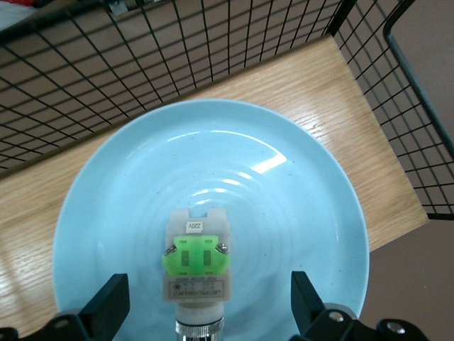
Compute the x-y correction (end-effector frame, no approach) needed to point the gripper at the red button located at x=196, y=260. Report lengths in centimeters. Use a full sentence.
Aiming the tool tip at the red button located at x=196, y=260 without moving forward requires 0.7 centimetres to the left and 1.7 centimetres up.
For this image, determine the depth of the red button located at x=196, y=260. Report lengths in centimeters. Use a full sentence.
The red button located at x=196, y=260 appears at a camera distance of 14.9 centimetres.
